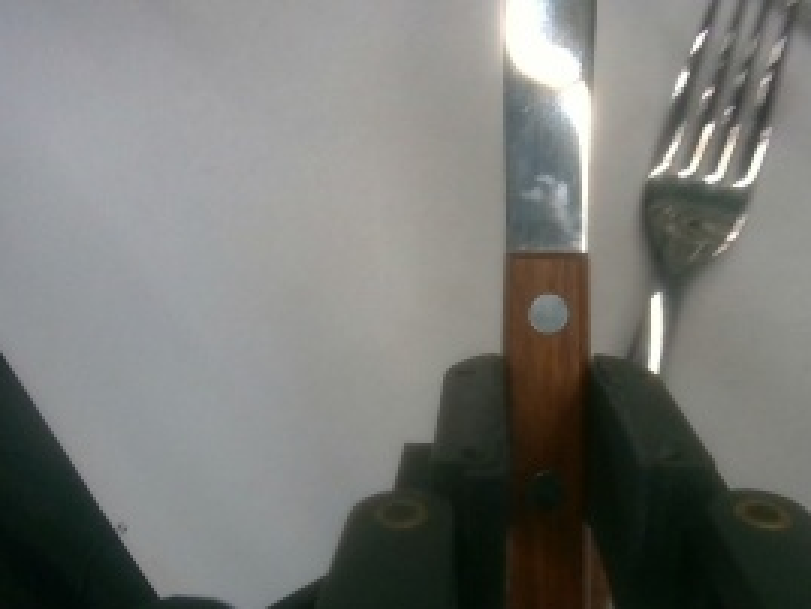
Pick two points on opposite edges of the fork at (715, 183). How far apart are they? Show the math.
Real size ≈ 2.4 cm
Edge pixels: (655, 165), (750, 194)
Apparent size = √((750 - 655)² + (194 - 165)²) = 99 px
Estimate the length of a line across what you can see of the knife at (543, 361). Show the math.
Real size ≈ 1.0 cm
Edge pixels: (509, 361), (587, 361)
Apparent size = 587 - 509 = 78 px
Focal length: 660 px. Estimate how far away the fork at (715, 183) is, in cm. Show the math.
Distance = focal length · real size / apparent size = 660 · 2.4 / 99 = 16.0 cm
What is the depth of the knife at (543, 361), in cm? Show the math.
Distance = focal length · real size / apparent size = 660 · 1.0 / 78 = 8.5 cm
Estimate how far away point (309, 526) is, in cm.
16.2
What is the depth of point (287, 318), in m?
0.17
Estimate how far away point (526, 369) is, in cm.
8.8
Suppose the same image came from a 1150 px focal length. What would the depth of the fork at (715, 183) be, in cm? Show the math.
Distance = focal length · real size / apparent size = 1150 · 2.4 / 99 = 27.9 cm
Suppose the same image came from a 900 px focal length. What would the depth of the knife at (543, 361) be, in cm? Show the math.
Distance = focal length · real size / apparent size = 900 · 1.0 / 78 = 11.5 cm
